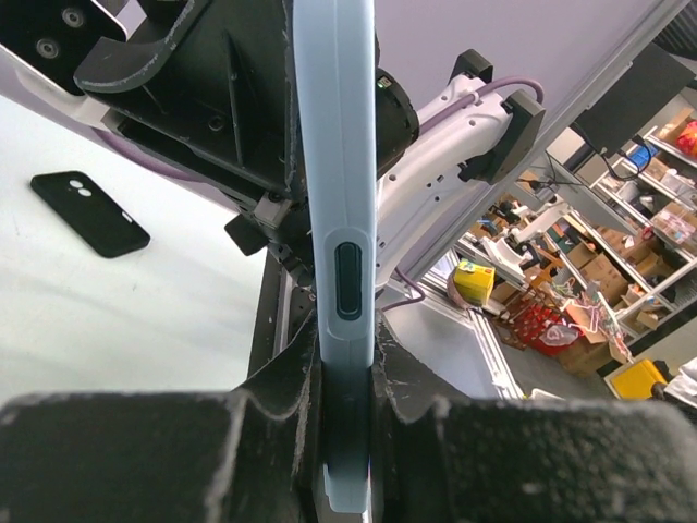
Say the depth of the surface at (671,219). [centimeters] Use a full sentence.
Along the camera's viewing axis, the surface at (671,219) is 366.4 cm out.
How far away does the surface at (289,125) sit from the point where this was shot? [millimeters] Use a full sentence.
The camera is separated from the surface at (289,125) by 140 mm.
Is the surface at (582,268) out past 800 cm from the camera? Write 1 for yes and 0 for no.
0
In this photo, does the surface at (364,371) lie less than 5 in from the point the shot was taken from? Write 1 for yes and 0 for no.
1
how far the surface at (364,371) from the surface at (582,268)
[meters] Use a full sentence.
The surface at (364,371) and the surface at (582,268) sit about 4.585 m from each other.
